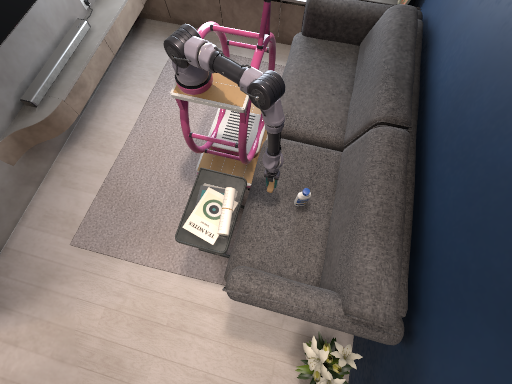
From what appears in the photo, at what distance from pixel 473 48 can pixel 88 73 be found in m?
2.584

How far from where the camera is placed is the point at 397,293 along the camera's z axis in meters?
1.092

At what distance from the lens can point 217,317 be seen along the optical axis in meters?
1.785

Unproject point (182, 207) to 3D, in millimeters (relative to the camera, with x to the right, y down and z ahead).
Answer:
(-608, 128, 2058)

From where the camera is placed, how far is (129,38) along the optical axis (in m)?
2.713

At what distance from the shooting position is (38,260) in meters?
1.931

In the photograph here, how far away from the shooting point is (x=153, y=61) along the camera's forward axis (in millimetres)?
2599

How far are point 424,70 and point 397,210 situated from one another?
1093 mm

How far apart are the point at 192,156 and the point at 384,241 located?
65.58 inches

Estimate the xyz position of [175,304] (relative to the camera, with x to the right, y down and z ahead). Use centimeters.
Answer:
(-58.8, 82.2, 181.6)

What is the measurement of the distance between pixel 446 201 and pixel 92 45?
106.49 inches

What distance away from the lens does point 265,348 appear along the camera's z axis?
171.7 centimetres

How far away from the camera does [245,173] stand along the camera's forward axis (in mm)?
1947

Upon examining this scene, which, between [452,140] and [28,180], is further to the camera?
[28,180]

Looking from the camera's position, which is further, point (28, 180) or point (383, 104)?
point (28, 180)

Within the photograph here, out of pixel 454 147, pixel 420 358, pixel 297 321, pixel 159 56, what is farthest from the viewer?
pixel 159 56

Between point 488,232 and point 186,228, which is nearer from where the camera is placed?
point 488,232

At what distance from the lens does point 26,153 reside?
1.964 metres

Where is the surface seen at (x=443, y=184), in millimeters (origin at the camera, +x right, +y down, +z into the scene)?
(883, -35, 1171)

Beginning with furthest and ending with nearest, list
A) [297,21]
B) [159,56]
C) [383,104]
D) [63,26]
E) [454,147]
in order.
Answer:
[159,56] > [297,21] > [63,26] > [383,104] > [454,147]

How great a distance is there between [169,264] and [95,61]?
5.884ft

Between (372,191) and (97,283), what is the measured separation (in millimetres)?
2006

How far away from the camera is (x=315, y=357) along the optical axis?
1321mm
